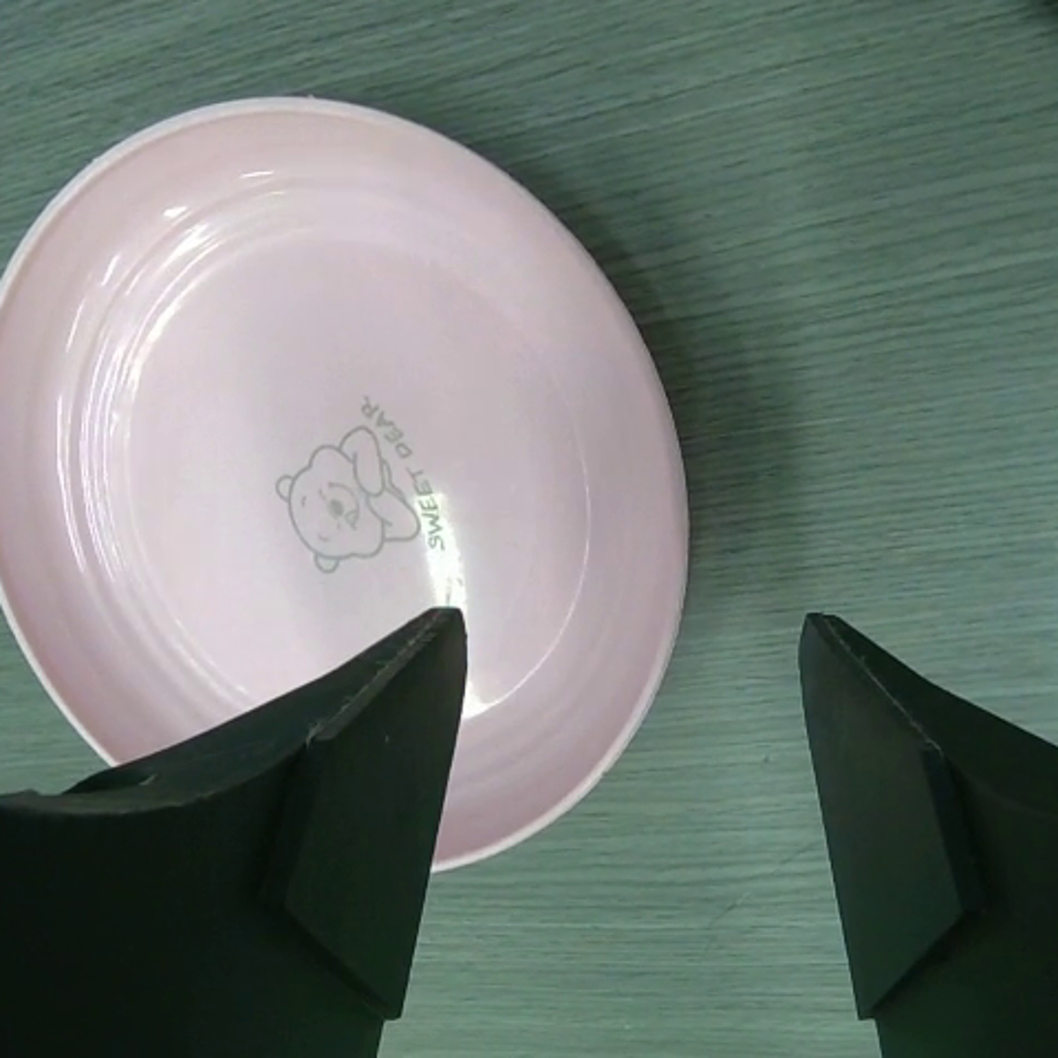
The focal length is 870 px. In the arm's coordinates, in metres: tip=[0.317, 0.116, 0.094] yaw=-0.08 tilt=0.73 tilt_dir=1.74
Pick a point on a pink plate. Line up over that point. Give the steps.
Pink plate: at (311, 386)
Spot straight below the gripper: (683, 568)
Error right in the picture ≈ -0.104 m
Error up in the picture ≈ 0.041 m
Picture right, in the arm's axes = (cos(yaw), sin(yaw)) = (cos(-0.08), sin(-0.08)) = (0.997, -0.080)
Picture up, in the arm's axes = (-sin(yaw), cos(yaw)) = (0.080, 0.997)
Move = error right · picture right + error up · picture up = -0.104 · (0.997, -0.080) + 0.041 · (0.080, 0.997) = (-0.100, 0.049) m
Goal = tip + move = (0.317, 0.116) + (-0.100, 0.049) = (0.217, 0.165) m
Length of the move = √((-0.100)² + 0.049²) = 0.111 m
Lined up before the move (within 0.02 m)? 0.111 ≥ 0.02, so no
